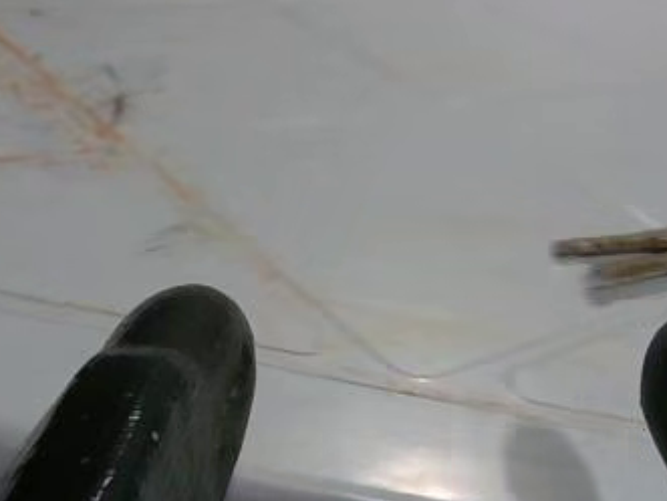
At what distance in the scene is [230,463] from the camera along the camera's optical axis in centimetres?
9.5

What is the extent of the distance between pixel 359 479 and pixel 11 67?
16.8 cm

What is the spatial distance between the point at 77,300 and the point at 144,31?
0.149 metres

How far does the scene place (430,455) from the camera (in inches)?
5.55

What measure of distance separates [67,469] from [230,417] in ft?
0.098

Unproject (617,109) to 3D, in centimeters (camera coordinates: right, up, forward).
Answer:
(10.6, 5.2, 29.7)

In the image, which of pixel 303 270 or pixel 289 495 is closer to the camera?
pixel 289 495

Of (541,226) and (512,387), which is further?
(541,226)

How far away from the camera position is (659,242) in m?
0.207

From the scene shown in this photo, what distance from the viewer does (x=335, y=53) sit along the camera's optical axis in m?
0.297

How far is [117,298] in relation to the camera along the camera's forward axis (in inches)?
6.45

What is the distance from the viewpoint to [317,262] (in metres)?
0.184

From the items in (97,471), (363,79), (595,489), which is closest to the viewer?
(97,471)

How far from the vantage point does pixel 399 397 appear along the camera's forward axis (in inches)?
5.97

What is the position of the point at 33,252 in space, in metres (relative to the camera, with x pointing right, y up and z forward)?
(-0.061, 0.000, 0.171)

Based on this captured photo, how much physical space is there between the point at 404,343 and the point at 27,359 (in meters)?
0.070

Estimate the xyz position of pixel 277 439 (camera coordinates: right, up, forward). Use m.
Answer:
(-0.009, -0.032, 0.140)

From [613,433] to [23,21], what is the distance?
0.729 ft

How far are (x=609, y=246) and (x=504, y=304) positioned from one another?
42 millimetres

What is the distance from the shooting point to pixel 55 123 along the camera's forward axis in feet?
0.716

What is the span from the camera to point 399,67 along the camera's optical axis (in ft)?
0.971

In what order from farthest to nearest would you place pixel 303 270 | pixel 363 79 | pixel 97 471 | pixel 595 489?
1. pixel 363 79
2. pixel 303 270
3. pixel 595 489
4. pixel 97 471

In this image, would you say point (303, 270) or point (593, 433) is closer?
point (593, 433)
